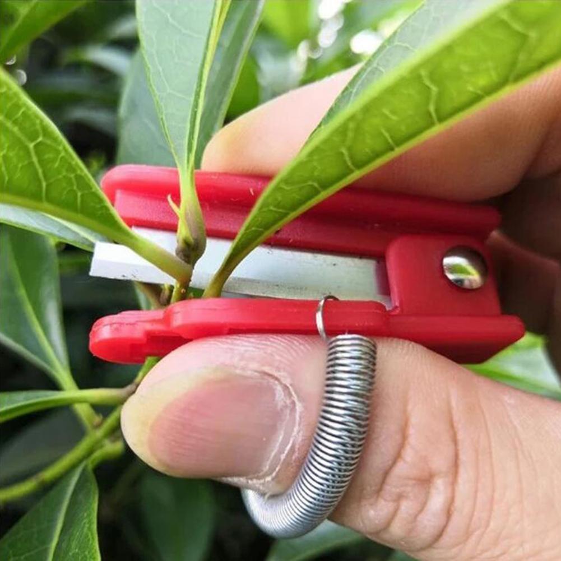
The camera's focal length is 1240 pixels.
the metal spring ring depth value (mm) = 163
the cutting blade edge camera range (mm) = 181
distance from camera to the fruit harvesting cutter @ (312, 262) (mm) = 183
